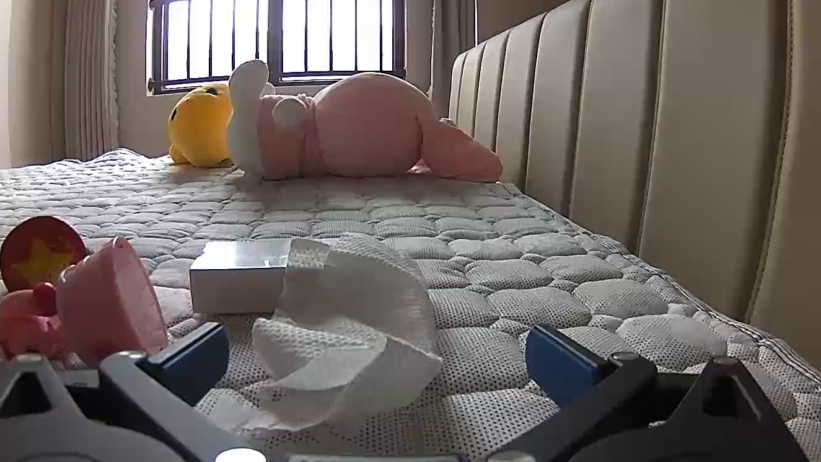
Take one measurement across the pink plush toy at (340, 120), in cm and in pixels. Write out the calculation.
Physical size ≈ 41.0 cm
Opposite edges: (230, 119), (450, 121)
Apparent size = √((450 - 230)² + (121 - 119)²) = 220 px
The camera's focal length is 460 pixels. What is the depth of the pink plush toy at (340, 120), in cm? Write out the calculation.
Distance = focal length · physical size / apparent size = 460 · 41.0 / 220 = 85.7 cm
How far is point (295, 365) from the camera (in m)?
0.195
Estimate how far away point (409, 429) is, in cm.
18.5
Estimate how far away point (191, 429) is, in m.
0.061
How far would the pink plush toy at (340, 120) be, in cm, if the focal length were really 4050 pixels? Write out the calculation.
Distance = focal length · physical size / apparent size = 4050 · 41.0 / 220 = 754.8 cm
